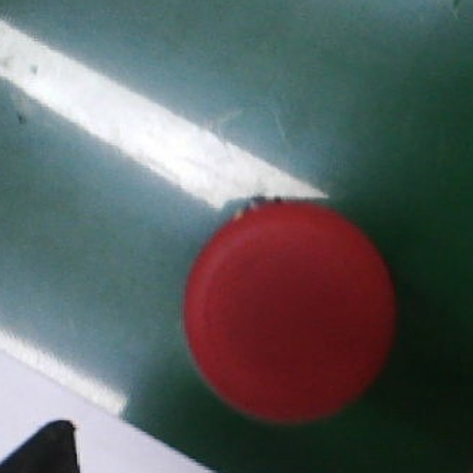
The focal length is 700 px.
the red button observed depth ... 135 millimetres
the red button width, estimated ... 42 millimetres
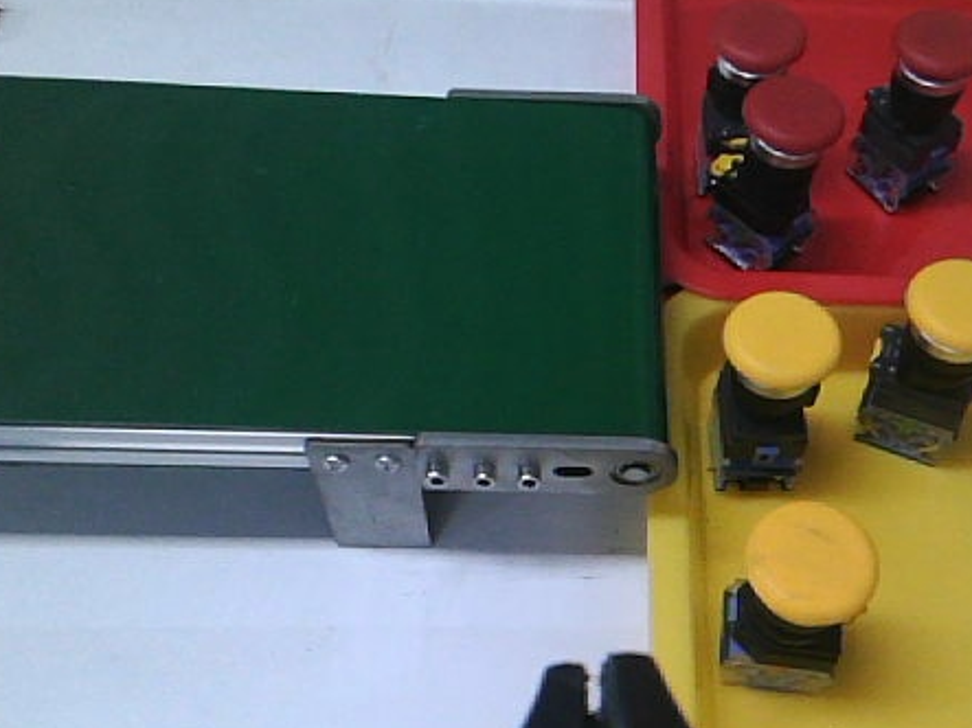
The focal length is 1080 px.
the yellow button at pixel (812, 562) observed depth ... 303 millimetres
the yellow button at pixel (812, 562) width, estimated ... 36 millimetres
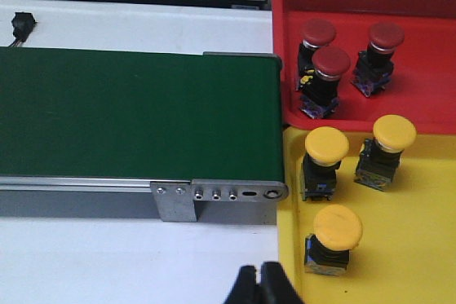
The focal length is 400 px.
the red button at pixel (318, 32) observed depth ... 417 millimetres
